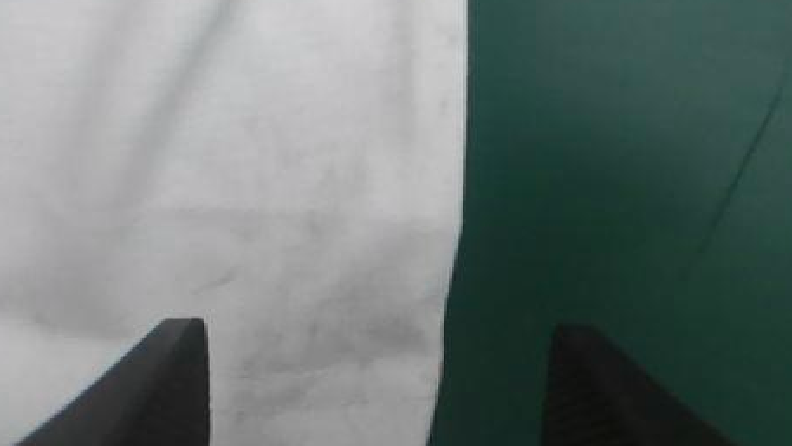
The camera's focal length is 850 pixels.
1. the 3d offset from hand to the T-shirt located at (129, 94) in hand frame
4.6 cm left, then 2.7 cm up, then 5.2 cm forward
